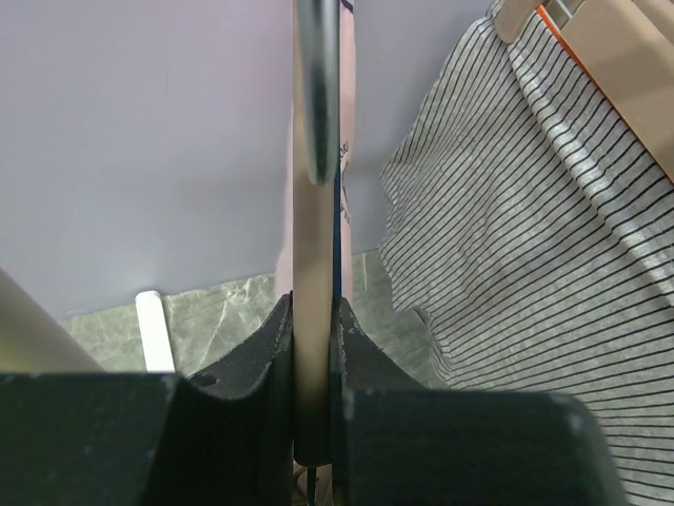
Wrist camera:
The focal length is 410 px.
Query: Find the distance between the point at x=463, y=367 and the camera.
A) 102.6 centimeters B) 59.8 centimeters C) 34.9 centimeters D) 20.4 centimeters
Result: C)
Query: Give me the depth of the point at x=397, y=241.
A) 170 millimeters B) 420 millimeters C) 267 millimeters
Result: B)
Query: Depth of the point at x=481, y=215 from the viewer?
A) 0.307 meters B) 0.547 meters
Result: A)
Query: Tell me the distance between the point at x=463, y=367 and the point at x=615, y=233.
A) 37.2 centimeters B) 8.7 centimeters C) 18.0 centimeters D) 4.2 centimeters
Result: C)
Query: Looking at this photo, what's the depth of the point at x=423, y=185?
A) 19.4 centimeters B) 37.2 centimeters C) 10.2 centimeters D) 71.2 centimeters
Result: B)
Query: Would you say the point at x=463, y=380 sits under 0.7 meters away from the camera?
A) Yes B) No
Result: A)
